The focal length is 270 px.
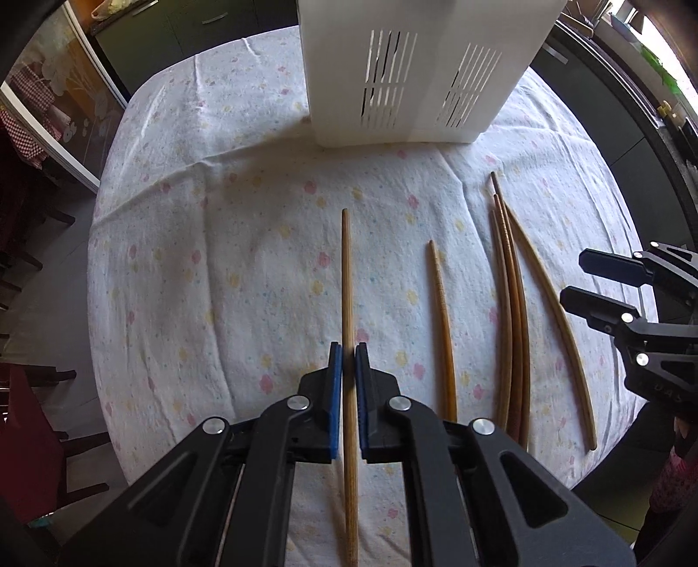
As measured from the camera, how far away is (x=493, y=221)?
16.5 cm

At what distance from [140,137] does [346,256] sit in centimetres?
24.5

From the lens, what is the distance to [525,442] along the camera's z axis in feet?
0.425

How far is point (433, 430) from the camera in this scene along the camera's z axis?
2.61 inches

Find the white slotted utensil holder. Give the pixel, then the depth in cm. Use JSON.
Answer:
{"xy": [415, 78], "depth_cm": 11.4}

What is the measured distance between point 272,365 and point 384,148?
161mm

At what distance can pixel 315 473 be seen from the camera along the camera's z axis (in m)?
0.127

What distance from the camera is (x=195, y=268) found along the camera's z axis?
0.494 ft

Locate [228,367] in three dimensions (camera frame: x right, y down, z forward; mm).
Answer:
(-68, 47, 139)

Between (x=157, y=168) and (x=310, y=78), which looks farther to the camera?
(x=157, y=168)

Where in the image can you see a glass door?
(57,109)

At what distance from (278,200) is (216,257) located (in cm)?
5.3

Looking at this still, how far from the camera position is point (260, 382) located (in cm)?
13.8

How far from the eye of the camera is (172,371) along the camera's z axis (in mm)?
136

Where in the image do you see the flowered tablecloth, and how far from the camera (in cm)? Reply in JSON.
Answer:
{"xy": [217, 261], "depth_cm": 15.2}

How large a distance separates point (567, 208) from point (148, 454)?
15.41 inches

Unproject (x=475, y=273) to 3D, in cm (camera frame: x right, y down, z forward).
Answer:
(8.1, -0.8, 15.7)

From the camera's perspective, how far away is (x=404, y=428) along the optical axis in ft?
0.237

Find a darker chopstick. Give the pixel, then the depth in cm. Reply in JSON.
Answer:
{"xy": [444, 324], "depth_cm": 14.6}

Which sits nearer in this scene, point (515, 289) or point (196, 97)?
point (515, 289)

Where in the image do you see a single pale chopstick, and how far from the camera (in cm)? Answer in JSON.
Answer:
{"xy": [566, 323], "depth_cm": 15.0}
